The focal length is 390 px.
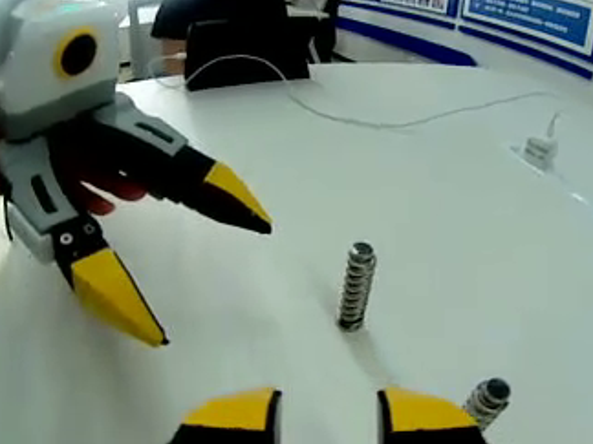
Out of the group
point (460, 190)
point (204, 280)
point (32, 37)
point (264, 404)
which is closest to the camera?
point (264, 404)

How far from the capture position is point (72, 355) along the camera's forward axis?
19.4 cm

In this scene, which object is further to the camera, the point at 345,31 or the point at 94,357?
the point at 345,31

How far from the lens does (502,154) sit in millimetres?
445

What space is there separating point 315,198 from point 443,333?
17.1 cm

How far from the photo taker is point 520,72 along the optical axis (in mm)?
2113

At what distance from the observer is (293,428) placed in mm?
170

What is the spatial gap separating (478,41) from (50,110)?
2.94 m

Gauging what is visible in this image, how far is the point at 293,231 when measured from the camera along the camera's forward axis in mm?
304

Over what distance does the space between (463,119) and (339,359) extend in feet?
1.56

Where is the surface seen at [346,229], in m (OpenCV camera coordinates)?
(0.040, 0.006, 0.307)

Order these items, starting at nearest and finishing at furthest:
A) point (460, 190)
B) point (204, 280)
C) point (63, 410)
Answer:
1. point (63, 410)
2. point (204, 280)
3. point (460, 190)

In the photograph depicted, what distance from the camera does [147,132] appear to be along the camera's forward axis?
0.21 m

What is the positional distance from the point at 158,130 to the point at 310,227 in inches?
5.68

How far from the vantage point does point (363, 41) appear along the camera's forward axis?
3.86 meters

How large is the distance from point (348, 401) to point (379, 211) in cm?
18.4

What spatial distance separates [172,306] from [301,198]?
0.16 m

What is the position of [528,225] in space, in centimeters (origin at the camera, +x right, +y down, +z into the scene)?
(21.7, 0.5, 31.6)

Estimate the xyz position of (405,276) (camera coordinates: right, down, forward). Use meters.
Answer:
(0.076, 0.039, 0.262)

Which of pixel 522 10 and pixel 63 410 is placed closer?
pixel 63 410

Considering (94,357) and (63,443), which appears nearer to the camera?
(63,443)

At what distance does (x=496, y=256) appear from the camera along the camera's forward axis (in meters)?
0.28

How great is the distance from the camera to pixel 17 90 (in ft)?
0.44
